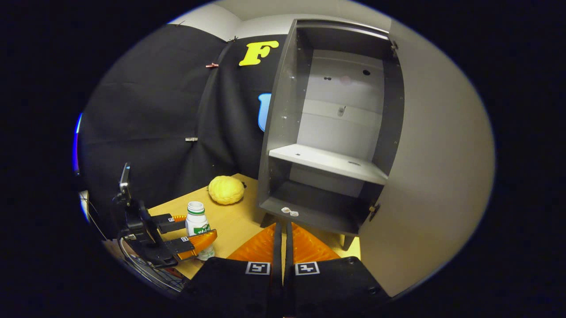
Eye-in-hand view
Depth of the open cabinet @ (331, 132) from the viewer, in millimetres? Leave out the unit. 595
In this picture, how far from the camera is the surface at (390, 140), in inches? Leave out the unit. 14.8
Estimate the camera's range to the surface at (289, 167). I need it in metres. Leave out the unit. 0.694
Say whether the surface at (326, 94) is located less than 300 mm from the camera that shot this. No.
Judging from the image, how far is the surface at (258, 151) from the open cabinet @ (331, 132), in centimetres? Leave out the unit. 51.1
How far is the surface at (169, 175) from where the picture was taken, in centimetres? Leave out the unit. 82.1
